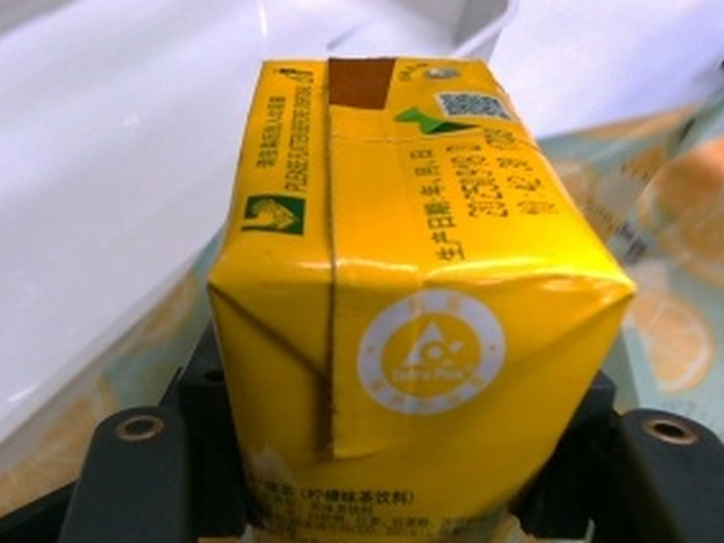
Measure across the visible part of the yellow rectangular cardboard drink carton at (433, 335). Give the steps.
Real size ~ 4.2 cm
Endpoints: (220, 335), (613, 335)
Size in pixels = 613 - 220 = 393 px
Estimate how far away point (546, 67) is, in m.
0.321
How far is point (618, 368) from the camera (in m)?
0.162
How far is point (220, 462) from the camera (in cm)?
8.0
